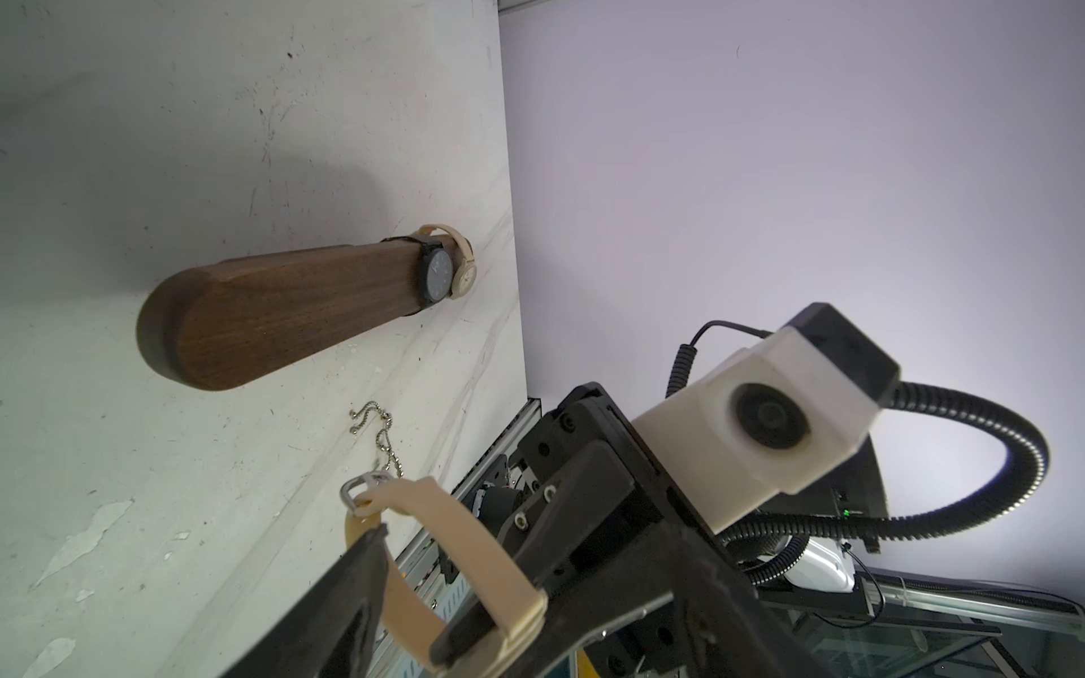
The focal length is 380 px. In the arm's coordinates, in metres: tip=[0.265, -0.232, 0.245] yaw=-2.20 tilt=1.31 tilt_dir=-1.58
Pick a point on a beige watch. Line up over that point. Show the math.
Beige watch: pixel (446, 527)
Where the gripper would land: (462, 539)
Gap right in the image ~ 0.003 m
Gap up in the image ~ 0.001 m
Image right, in the arm's axes = (cos(yaw), sin(yaw)) = (cos(-2.20), sin(-2.20)) = (-0.589, -0.808)
Image up, in the arm's axes = (-sin(yaw), cos(yaw)) = (0.808, -0.589)
Move = gap right * image right + gap up * image up = 0.003 * (-0.589, -0.808) + 0.001 * (0.808, -0.589) = (-0.001, -0.003) m
New position = tip + move = (0.265, -0.232) + (-0.001, -0.003) = (0.264, -0.235) m
Distance to move = sqrt((-0.001)**2 + (-0.003)**2) = 0.003 m
Lined up to begin with (within 0.02 m)? 0.003 < 0.02, so yes
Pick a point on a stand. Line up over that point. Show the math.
Stand: pixel (282, 317)
Where the gripper would land: (462, 539)
Gap right in the image ~ 0.040 m (as if seen from straight overhead; perspective puts the point's pixel left of the landing spot)
Gap up in the image ~ 0.070 m
Image right, in the arm's axes = (cos(yaw), sin(yaw)) = (cos(-2.20), sin(-2.20)) = (-0.589, -0.808)
Image up, in the arm's axes = (-sin(yaw), cos(yaw)) = (0.808, -0.589)
Move = gap right * image right + gap up * image up = 0.040 * (-0.589, -0.808) + 0.070 * (0.808, -0.589) = (0.033, -0.074) m
New position = tip + move = (0.265, -0.232) + (0.033, -0.074) = (0.298, -0.306) m
Distance to move = sqrt(0.033**2 + (-0.074)**2) = 0.081 m
Lined up to begin with (within 0.02 m)? 0.081 >= 0.02, so no
